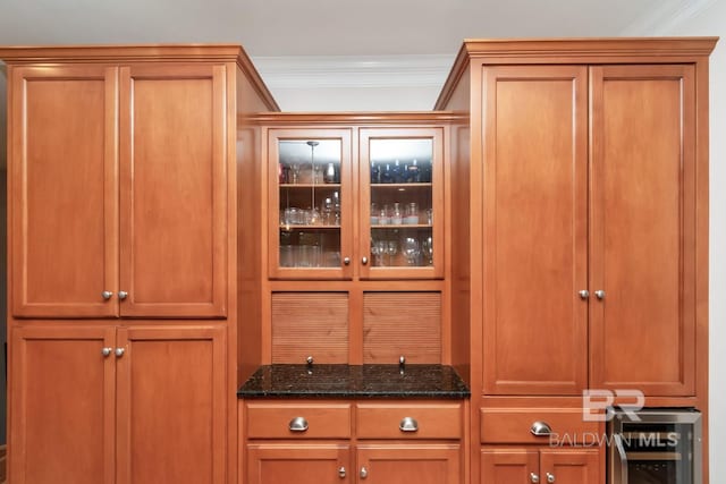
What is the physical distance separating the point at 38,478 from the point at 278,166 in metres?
1.76

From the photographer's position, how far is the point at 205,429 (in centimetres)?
186

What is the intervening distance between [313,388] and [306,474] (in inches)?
14.0

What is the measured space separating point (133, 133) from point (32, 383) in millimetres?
1158

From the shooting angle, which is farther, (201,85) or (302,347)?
(302,347)

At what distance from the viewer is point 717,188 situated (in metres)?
1.96

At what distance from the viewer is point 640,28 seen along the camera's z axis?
2.40 metres

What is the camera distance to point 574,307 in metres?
1.83

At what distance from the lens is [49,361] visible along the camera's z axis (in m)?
1.88

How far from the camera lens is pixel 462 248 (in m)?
2.02

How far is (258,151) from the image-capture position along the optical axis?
2.28 meters

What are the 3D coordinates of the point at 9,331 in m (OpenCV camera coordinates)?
(-1.51, 0.38, 1.87)

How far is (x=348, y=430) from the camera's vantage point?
188 cm

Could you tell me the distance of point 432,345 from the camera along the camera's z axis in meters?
2.35

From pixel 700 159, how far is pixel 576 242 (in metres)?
0.61

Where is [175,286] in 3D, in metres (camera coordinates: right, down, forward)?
(-0.80, 0.19, 1.87)

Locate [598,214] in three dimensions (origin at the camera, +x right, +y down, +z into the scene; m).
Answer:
(0.98, -0.11, 1.82)

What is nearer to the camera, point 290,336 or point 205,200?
point 205,200

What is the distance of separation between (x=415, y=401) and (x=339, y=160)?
1.26 metres

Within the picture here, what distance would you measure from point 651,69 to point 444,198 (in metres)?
1.03

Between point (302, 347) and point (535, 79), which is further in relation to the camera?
point (302, 347)
